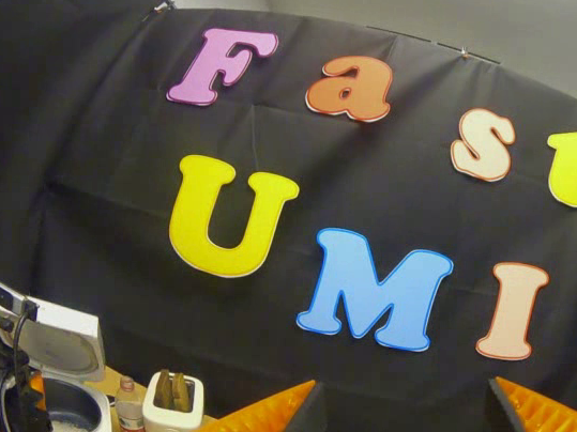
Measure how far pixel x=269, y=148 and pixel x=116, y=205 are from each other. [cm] ~46.7 cm
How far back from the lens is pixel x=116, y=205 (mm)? ~885 mm
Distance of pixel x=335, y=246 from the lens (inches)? ~31.9 in
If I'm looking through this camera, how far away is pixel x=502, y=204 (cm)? ~76.7 cm
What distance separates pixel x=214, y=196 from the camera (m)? ~0.845 m
